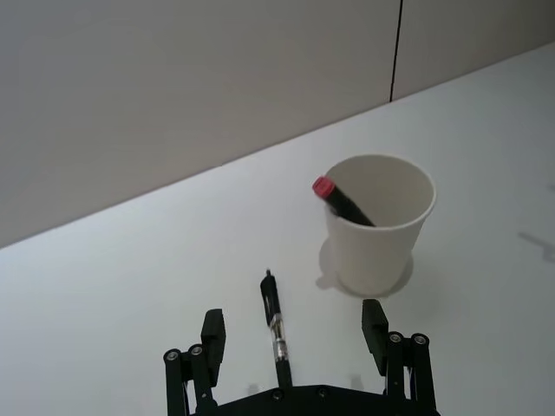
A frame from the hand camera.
Of the white paper cup near (381, 235) and point (445, 260), nearest the camera position is the white paper cup near (381, 235).
Judging by eye, the red cap near (323, 186) is 22.2 centimeters from the camera.
The depth of point (199, 306) exceeds that of point (422, 346) by 18.2 centimeters.
A straight line from the red cap near (323, 186) to the white paper cup near (381, 235) would be 5.6 centimeters long.
Point (336, 120) is at a depth of 54.0 centimeters.
